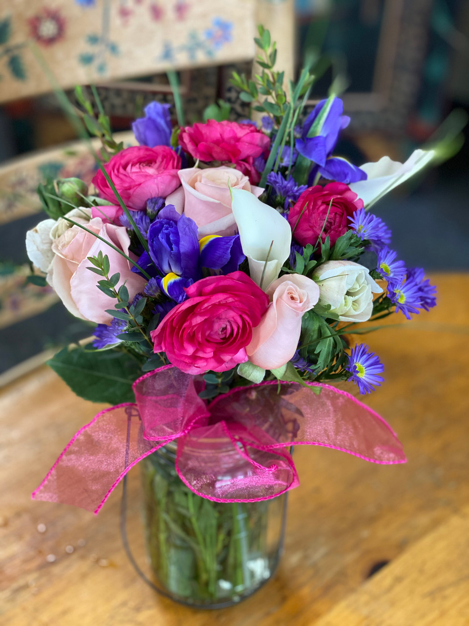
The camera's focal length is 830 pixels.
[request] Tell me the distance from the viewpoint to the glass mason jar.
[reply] about 556 mm
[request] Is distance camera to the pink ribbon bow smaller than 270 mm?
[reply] no
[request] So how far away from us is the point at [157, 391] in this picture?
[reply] about 501 mm
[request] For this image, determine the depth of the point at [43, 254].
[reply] about 487 mm
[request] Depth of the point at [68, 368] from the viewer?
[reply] about 537 mm
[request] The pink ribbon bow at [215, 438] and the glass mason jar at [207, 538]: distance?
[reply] about 85 mm
